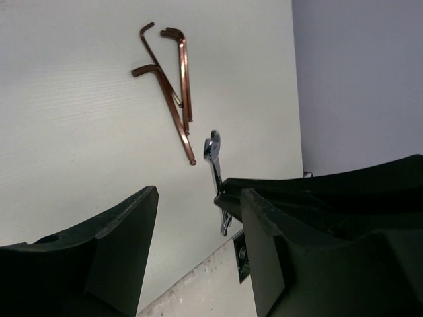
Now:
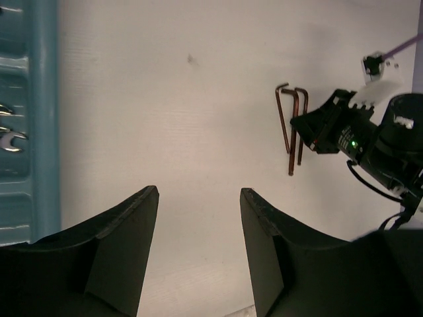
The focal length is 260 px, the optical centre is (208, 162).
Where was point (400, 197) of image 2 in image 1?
moved
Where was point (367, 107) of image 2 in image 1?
moved
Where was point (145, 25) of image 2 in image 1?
out of view
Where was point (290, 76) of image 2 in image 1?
[156, 14]
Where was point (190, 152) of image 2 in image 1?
[35, 136]
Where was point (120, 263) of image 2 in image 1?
on the gripper
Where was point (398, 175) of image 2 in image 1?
moved
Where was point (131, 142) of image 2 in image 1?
out of view
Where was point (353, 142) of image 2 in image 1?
moved
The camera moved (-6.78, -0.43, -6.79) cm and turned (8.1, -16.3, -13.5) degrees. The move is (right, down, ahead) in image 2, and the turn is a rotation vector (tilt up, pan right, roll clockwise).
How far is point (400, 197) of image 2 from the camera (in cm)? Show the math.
Match in image 1: it moved, so can't triangulate
Depth ≈ 30.9 cm
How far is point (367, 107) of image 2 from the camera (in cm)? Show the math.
Match in image 1: it moved, so can't triangulate
Depth ≈ 37.1 cm
